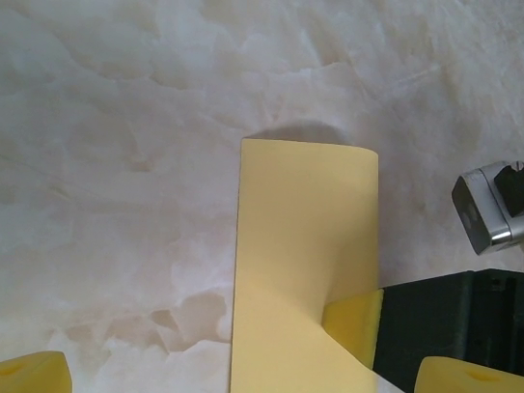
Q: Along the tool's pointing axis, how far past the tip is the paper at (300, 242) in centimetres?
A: Roughly 12.8 cm ahead of the tips.
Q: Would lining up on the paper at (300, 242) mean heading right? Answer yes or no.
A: Yes
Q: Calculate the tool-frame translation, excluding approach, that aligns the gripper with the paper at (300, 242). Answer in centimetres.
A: Go 3.3 cm right and 2.9 cm down.
